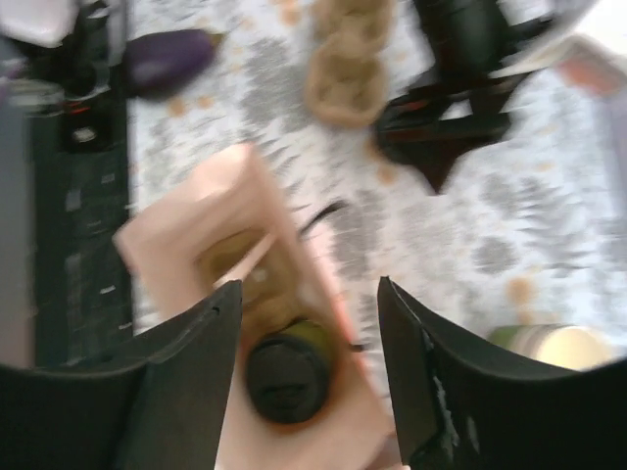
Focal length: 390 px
The approach-axis offset between the TCP and the black lid seen at (x=288, y=372) is 58 mm.
The lateral move that lines the hand up with the black lid seen at (x=288, y=372) is 23 mm left.
